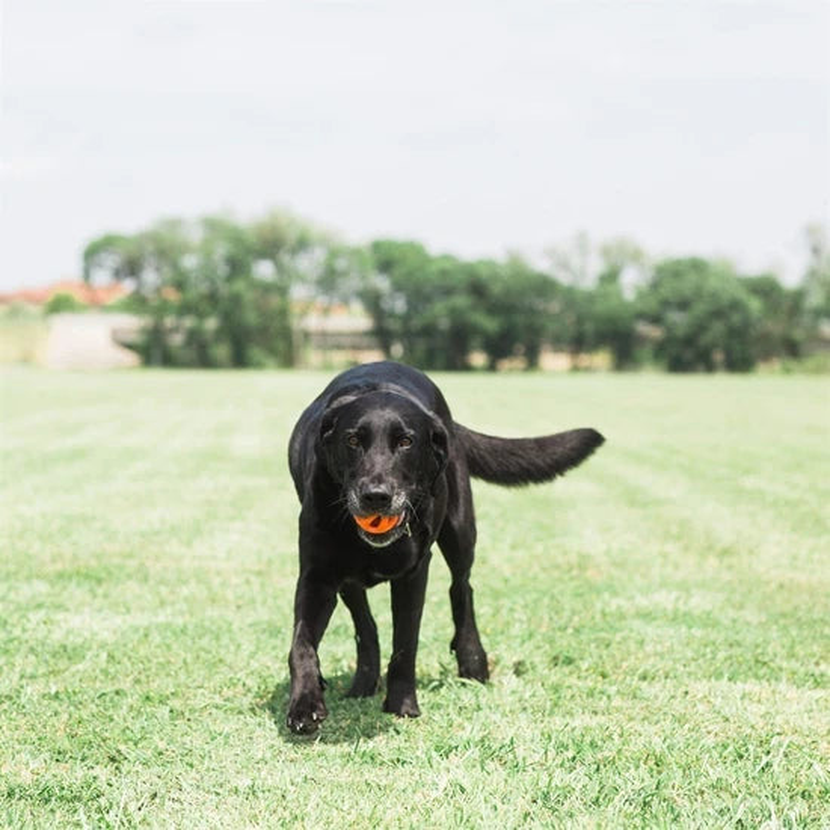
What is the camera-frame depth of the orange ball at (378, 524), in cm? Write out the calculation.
Edge pixels: (354, 521), (402, 520)
True size parallel to the image plane ≈ 17.2 cm
Apparent size = √((402 - 354)² + (521 - 520)²) = 48 px
Focal length ≈ 1080 px
Distance = focal length × true size / apparent size = 1080 × 17.2 / 48 = 387.0 cm
